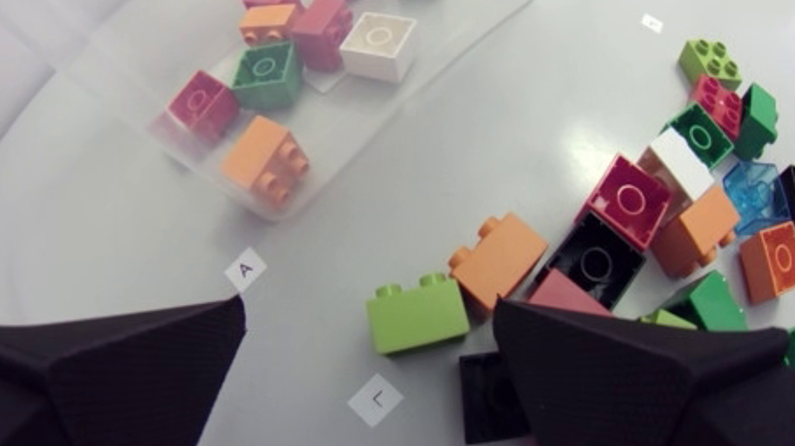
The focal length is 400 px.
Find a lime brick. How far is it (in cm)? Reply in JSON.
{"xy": [416, 315], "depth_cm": 12.6}
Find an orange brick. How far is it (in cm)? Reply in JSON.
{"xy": [499, 257], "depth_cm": 12.9}
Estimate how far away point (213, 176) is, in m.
0.133
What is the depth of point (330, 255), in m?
0.175
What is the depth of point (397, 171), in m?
0.186
